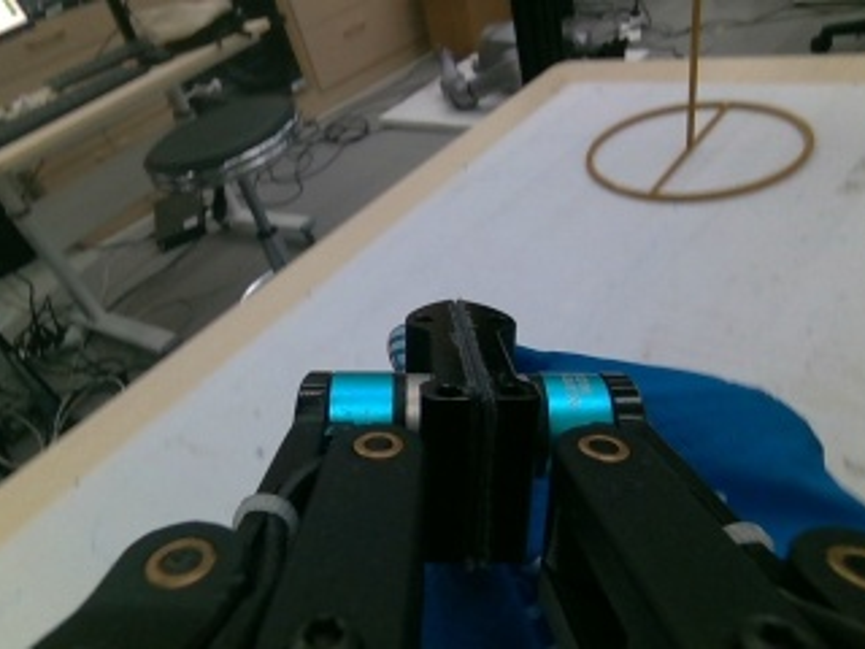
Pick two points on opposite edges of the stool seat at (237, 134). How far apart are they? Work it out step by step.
Physical size ≈ 29.2 cm
Endpoints: (153, 177), (293, 107)
Size in the image = √((293 − 153)² + (177 − 107)²) = 157 px
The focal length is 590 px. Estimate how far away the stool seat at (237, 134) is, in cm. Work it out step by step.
Depth = focal length × physical size / size in the image = 590 × 29.2 / 157 = 109.7 cm
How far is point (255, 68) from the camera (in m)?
2.628
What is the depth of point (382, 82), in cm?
296.9
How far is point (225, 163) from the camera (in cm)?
102.6
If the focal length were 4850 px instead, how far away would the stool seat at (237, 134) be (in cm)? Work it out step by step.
Depth = focal length × physical size / size in the image = 4850 × 29.2 / 157 = 902.0 cm
